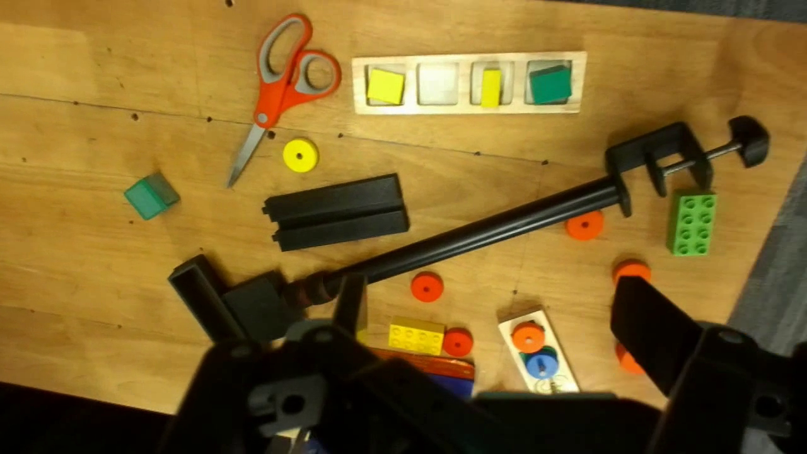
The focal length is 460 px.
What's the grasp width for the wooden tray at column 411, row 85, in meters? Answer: 0.055
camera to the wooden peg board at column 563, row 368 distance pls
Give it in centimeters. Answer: 54.9
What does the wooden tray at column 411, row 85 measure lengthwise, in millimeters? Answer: 217
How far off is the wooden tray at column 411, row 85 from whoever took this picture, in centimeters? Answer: 44.7
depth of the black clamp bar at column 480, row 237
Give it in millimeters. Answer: 472
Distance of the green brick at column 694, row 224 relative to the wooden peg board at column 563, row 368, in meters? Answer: 0.220
